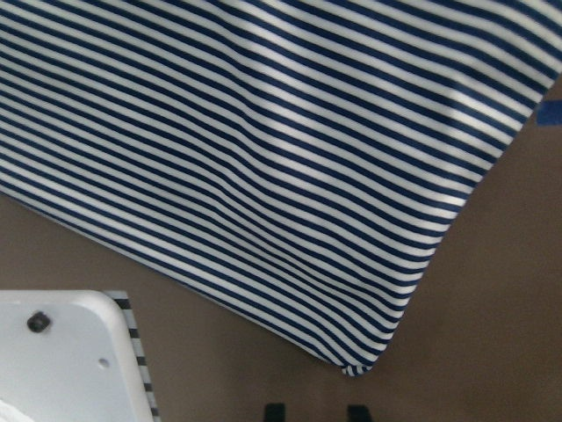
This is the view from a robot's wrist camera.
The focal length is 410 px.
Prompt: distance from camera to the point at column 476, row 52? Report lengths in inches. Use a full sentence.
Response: The point at column 476, row 52 is at a depth of 5.8 in.

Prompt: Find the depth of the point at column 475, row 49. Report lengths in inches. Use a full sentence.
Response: From where the picture was taken, the point at column 475, row 49 is about 5.8 in away.

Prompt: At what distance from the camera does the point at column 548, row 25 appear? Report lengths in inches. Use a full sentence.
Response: The range from the camera to the point at column 548, row 25 is 5.4 in.

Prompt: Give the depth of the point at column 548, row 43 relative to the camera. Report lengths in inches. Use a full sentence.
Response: Seen from the camera, the point at column 548, row 43 lies at a depth of 5.5 in.

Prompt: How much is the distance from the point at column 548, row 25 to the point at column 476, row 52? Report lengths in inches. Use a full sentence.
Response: The real-world distance between the point at column 548, row 25 and the point at column 476, row 52 is approximately 0.9 in.

